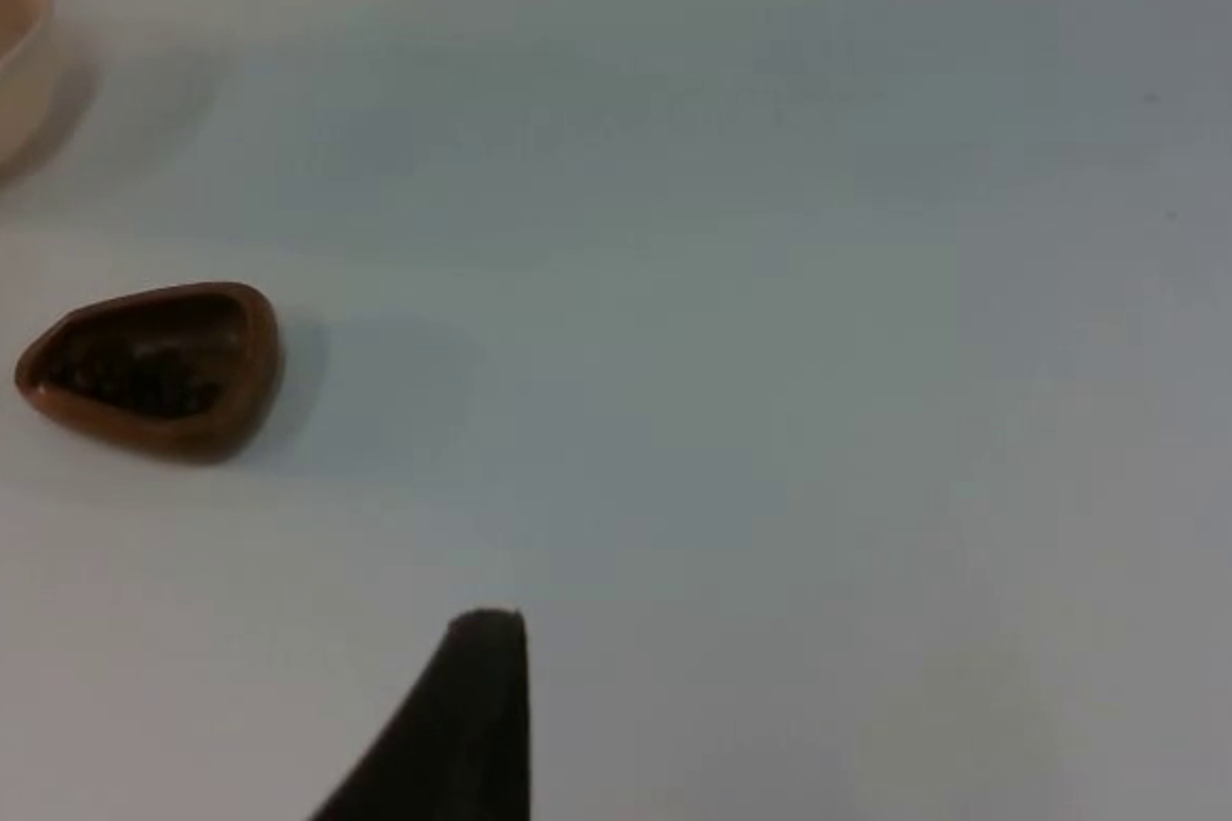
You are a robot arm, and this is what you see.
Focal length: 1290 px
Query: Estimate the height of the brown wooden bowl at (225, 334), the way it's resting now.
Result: approximately 2.6 cm
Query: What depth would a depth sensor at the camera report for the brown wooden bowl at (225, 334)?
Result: approximately 49.5 cm
